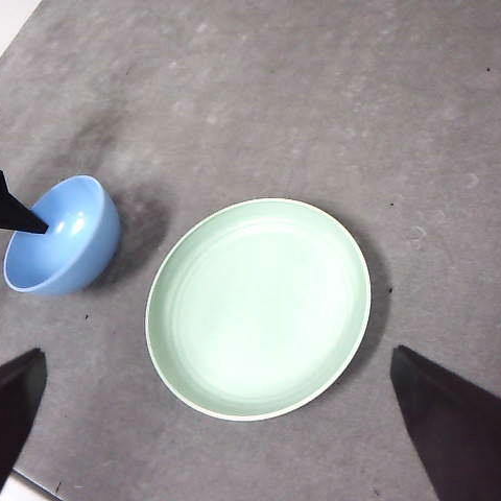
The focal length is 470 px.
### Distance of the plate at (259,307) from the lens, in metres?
0.409 m.

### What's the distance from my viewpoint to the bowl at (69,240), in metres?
0.526 m.

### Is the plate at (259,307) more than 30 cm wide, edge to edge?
No.

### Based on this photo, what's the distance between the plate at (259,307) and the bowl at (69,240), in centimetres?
24.1 cm.

